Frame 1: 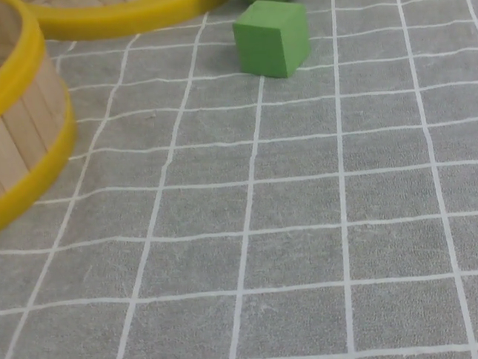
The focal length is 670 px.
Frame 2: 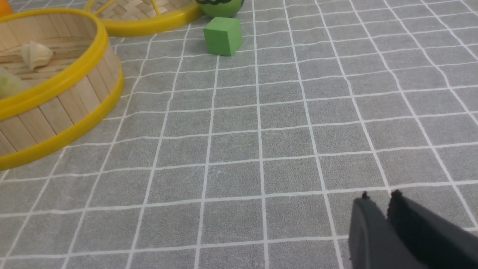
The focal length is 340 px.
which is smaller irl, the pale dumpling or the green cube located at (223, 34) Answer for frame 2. the pale dumpling
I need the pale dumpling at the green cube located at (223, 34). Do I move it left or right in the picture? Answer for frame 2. right
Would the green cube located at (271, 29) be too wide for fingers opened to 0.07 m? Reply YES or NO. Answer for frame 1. NO
